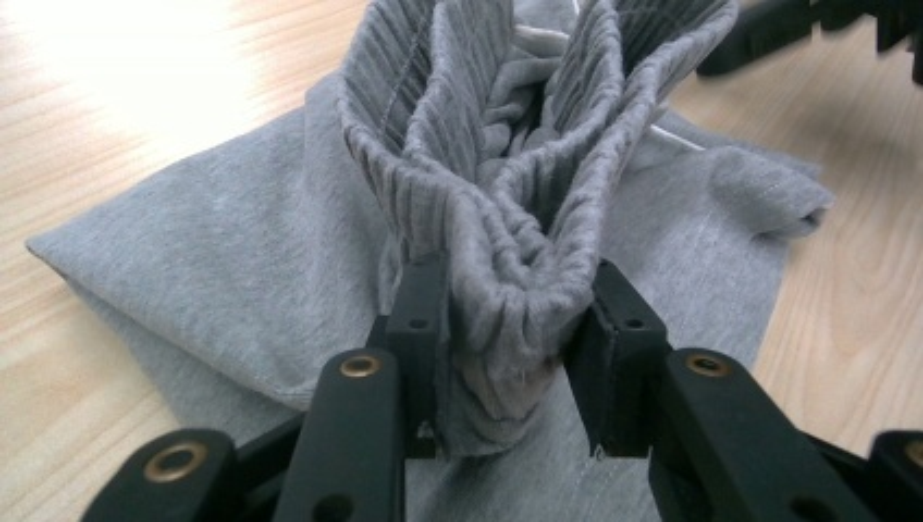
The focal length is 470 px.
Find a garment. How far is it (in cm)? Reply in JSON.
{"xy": [242, 320], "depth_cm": 12.6}
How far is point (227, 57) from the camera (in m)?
0.22
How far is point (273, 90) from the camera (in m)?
0.21
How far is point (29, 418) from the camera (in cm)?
12.4
